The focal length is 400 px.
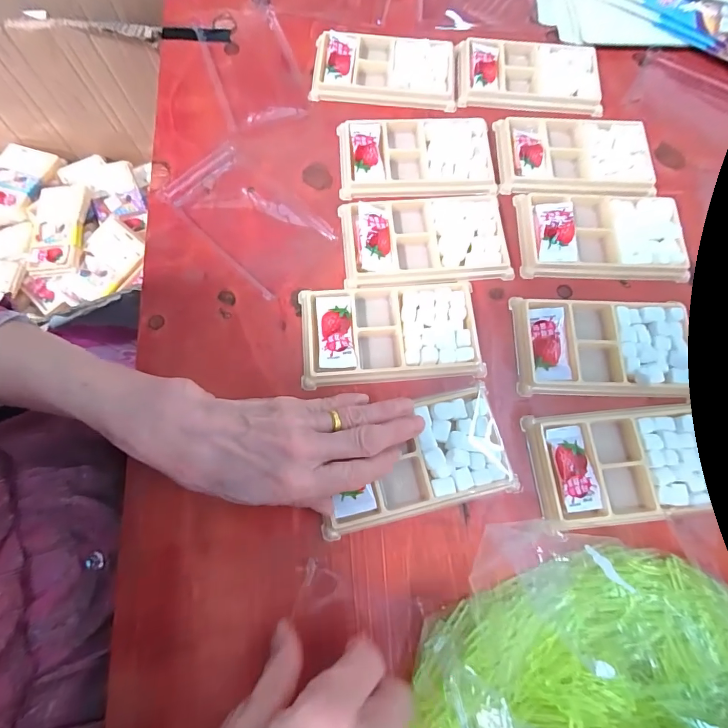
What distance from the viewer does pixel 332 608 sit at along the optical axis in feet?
0.835

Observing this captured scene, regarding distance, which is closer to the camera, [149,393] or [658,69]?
[149,393]

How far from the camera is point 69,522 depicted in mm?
287

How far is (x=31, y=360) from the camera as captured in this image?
0.252 metres

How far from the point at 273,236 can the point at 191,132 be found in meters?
0.138

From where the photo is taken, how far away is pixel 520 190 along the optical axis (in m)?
0.351

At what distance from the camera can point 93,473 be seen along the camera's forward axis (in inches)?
12.52

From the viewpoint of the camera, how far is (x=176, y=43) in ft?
1.309

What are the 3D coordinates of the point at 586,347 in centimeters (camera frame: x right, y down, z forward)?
(17.0, -1.2, 30.7)

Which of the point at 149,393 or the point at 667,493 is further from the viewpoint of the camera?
the point at 667,493

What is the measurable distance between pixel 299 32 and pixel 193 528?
0.475 meters

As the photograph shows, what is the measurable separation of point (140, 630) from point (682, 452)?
380 millimetres

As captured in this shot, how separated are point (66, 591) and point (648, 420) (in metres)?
0.415

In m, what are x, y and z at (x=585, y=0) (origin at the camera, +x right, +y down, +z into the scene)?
(0.234, -0.384, 0.425)

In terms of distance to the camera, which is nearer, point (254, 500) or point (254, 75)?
point (254, 500)

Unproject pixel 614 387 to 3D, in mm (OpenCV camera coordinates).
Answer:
(184, 17, 297)

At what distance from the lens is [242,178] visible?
35.3cm

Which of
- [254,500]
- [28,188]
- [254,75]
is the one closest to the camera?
[254,500]

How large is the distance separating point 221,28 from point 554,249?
0.394 metres

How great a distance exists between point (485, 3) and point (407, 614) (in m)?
0.576

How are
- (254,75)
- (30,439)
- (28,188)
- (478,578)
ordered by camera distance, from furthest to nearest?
(28,188)
(254,75)
(30,439)
(478,578)

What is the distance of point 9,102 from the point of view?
1.923ft

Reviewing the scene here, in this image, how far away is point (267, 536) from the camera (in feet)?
0.879
